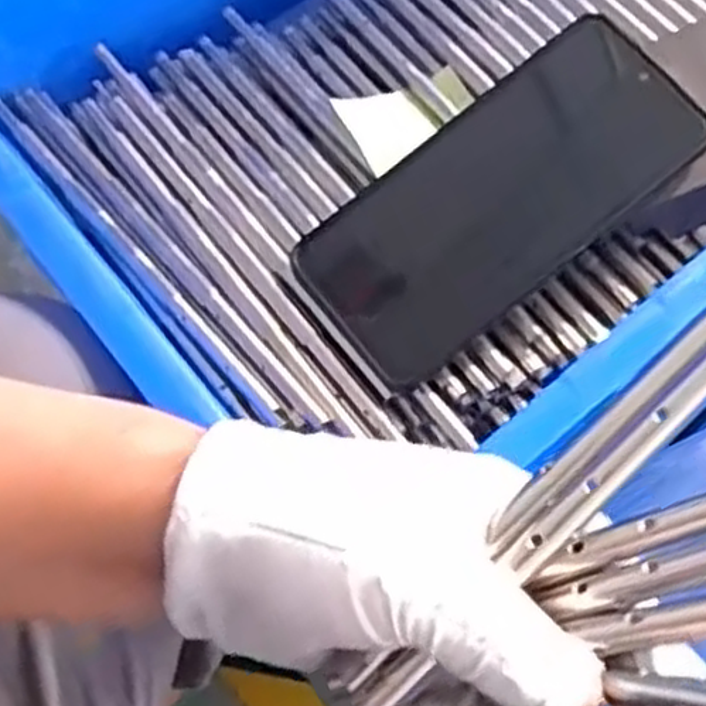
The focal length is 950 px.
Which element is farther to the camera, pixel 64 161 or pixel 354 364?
pixel 64 161

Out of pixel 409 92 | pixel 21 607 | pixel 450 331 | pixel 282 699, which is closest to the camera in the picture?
pixel 21 607

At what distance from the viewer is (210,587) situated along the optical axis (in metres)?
0.238

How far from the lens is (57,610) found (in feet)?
0.879

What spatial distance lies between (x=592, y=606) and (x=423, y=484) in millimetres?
52

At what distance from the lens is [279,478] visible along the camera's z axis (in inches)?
9.45

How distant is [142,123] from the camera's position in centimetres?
43.4

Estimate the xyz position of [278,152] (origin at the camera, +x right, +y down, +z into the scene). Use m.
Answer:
(-0.031, -0.087, 0.421)

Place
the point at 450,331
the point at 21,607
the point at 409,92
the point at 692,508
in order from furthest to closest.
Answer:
the point at 409,92 > the point at 450,331 > the point at 21,607 > the point at 692,508

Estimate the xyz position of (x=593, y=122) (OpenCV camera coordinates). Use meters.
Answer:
(0.095, -0.092, 0.369)

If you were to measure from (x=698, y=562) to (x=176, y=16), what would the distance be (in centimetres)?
38.8

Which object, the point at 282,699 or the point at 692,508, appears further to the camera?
the point at 282,699

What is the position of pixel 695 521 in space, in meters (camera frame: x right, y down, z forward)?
(0.082, 0.040, 0.219)

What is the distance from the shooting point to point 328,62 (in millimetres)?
451

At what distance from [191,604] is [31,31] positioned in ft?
0.998

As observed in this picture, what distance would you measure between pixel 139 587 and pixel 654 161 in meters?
0.239

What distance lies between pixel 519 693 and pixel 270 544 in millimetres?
66

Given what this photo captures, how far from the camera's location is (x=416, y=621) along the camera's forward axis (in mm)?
212

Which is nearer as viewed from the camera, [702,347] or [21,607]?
[702,347]

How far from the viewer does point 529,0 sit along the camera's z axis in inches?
17.17

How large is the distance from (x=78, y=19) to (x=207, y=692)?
46.2 centimetres

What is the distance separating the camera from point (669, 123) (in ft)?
1.173

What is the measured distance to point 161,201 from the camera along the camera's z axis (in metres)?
0.412
